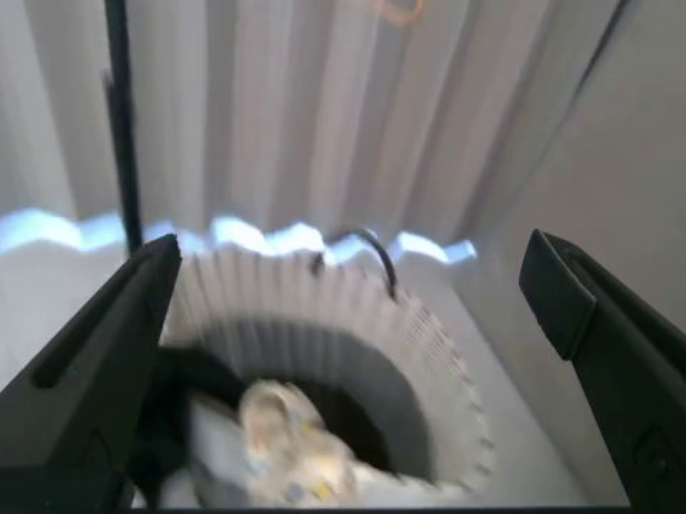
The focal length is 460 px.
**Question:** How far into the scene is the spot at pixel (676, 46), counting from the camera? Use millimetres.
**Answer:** 982 mm

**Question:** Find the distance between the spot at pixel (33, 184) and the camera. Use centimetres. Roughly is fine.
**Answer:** 126 cm

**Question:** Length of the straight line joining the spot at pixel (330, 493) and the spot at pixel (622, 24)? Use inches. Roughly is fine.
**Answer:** 48 in

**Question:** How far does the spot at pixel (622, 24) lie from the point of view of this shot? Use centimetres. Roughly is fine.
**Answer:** 111 cm

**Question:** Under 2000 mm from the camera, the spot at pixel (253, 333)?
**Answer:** yes

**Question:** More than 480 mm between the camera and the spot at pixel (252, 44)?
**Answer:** yes

